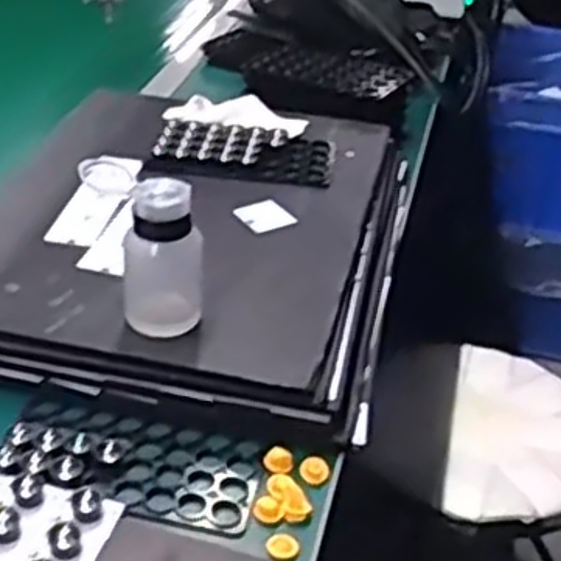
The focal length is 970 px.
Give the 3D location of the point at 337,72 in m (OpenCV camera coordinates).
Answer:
(0.067, -0.244, 1.136)

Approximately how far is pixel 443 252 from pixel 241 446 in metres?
1.185

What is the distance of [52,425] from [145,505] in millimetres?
107

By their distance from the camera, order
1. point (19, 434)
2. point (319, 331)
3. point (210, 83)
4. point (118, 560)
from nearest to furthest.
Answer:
1. point (118, 560)
2. point (19, 434)
3. point (319, 331)
4. point (210, 83)

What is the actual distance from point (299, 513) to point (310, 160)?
43.2 centimetres

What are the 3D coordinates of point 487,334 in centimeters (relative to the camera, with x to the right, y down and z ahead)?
(39.8, 10.4, 192.6)

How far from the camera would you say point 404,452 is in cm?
130.3

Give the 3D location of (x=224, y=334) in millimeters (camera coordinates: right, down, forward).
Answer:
(-45, 43, 770)

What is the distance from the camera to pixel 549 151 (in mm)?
1737

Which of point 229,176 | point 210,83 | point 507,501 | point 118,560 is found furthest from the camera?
point 210,83

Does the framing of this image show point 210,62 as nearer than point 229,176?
No

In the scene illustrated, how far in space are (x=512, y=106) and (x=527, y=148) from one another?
3.57 inches

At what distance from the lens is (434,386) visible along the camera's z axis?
1316 mm

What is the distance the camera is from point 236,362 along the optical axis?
29.17 inches

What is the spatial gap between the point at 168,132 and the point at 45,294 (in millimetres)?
282

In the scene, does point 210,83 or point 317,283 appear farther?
point 210,83

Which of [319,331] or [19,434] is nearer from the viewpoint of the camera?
[19,434]

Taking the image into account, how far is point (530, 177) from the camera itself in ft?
5.886

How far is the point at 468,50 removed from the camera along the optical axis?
1.562 m

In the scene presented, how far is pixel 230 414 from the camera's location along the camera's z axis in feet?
2.438

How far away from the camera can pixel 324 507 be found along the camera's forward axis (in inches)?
27.39

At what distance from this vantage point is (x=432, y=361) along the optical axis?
4.311ft

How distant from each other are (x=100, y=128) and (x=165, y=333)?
0.370 m
